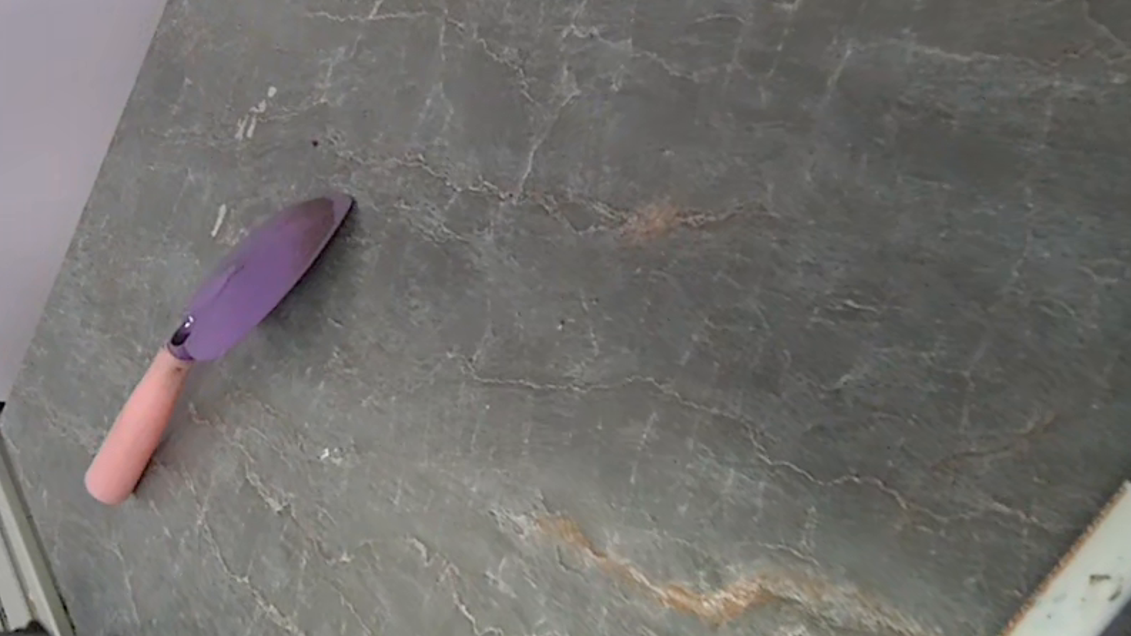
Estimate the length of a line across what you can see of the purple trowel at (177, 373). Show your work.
Actual size ≈ 19.5 cm
Opposite edges: (87, 488), (319, 195)
Size in the image = √((319 - 87)² + (488 - 195)²) = 374 px
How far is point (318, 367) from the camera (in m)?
0.42
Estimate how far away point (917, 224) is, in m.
0.25
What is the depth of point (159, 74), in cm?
59.8
